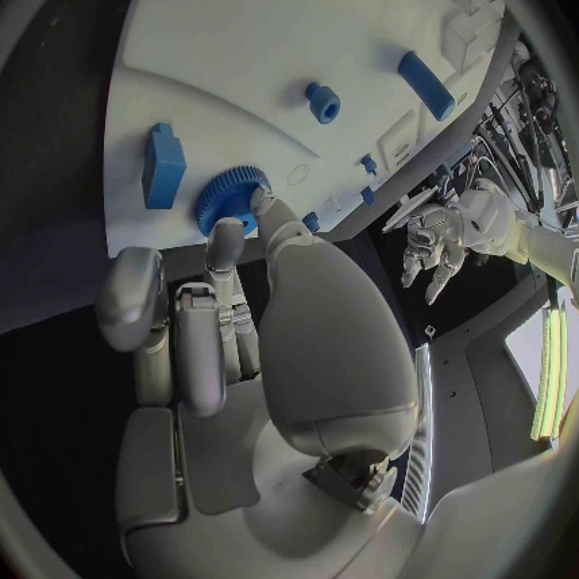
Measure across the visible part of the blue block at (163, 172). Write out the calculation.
Actual size ~ 3.0 cm
Edges: (160, 209), (168, 124)
Size in the image = sqrt((168 - 160)**2 + (209 - 124)**2) = 85 px
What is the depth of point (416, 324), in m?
2.11
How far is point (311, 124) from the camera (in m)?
0.09
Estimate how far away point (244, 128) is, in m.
0.09
